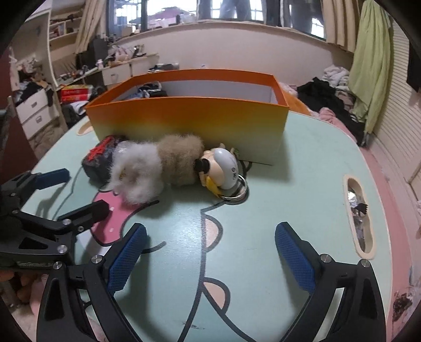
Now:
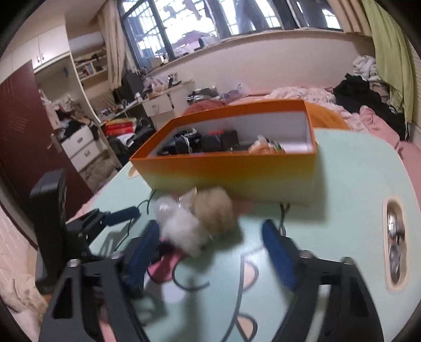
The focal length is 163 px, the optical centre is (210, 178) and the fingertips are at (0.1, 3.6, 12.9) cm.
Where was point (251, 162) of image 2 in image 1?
[221, 109]
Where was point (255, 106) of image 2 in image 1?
[224, 72]
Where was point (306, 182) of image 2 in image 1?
[275, 138]
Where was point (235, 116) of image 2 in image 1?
[202, 79]
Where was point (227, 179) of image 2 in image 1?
[192, 128]
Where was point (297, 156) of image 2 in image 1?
[271, 106]
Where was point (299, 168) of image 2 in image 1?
[271, 120]
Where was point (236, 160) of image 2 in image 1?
[206, 106]
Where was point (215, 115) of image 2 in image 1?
[182, 76]
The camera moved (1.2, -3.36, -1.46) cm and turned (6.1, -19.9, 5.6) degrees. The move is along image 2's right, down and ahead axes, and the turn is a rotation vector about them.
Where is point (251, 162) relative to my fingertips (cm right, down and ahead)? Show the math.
Same point in image 1: (221, 109)
Lens distortion: too large to triangulate
Depth ≈ 13.1 cm
Right of the camera = (x − centre x) × depth / focal length = (251 − 210) × 13.1 / 163 = 3.3 cm
Down from the camera = (y − centre y) × depth / focal length = (162 − 178) × 13.1 / 163 = -1.3 cm
Offset = (right, down, depth) − fingertips = (3.3, -1.3, 13.1) − (0.1, 3.6, 12.9) = (3.2, -4.9, 0.2) cm
If I closed now, would that point be between the fingertips? no
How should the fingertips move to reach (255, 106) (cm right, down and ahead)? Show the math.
Same point in image 1: (224, 72)
Lens distortion: too large to triangulate
Depth ≈ 21.5 cm
Right of the camera ≈ 6.6 cm
Down from the camera ≈ -10.6 cm
Offset = (right, down, depth) − fingertips = (6.6, -10.6, 21.5) − (0.1, 3.6, 12.9) = (6.5, -14.2, 8.6) cm
If I closed now, would that point be between the fingertips? no
